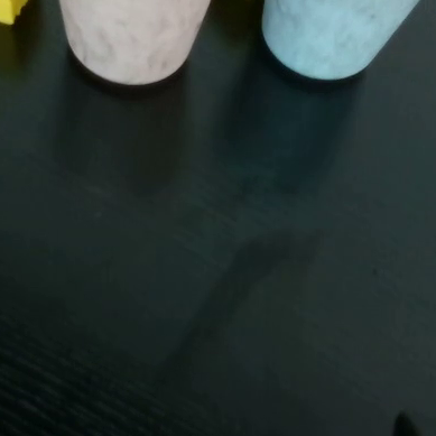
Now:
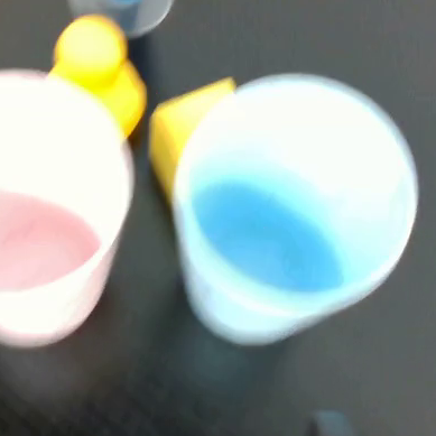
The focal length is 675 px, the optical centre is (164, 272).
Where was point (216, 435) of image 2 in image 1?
[294, 176]
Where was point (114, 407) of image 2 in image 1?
[199, 156]
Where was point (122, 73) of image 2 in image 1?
out of view
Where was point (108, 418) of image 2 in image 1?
[195, 165]
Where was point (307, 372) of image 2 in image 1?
[365, 126]
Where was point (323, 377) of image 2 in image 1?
[379, 129]
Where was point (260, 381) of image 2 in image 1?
[325, 134]
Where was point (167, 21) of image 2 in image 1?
out of view
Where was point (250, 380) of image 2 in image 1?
[316, 133]
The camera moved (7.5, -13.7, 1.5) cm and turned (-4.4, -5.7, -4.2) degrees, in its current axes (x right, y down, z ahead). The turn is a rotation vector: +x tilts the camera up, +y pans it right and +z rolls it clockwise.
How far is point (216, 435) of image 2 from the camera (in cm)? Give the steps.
Match in image 1: (294, 176)
Lens distortion: small
Without the rotation = (294, 176) rotated by (4.4, 5.7, 4.2) degrees = (377, 132)
Shift in y = 132 - 435 = -303 px
Pixels from centre = 132 - 272 = -140 px
Depth = (focal length * move down - pixels from centre * move ahead) / shift = (675 * (-13.7) - (-140) * 1.5) / (-303) = (-9247.5 - (-210)) / (-303) = -9037.5 / (-303) = 29.8 cm
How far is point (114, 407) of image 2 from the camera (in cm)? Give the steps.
Match in image 1: (199, 156)
Lens distortion: small
Without the rotation = (199, 156) rotated by (4.4, 5.7, 4.2) degrees = (279, 106)
Shift in y = 106 - 407 = -301 px
Pixels from centre = 106 - 272 = -166 px
Depth = (focal length * move down - pixels from centre * move ahead) / shift = (675 * (-13.7) - (-166) * 1.5) / (-301) = (-9247.5 - (-249)) / (-301) = -8998.5 / (-301) = 29.9 cm
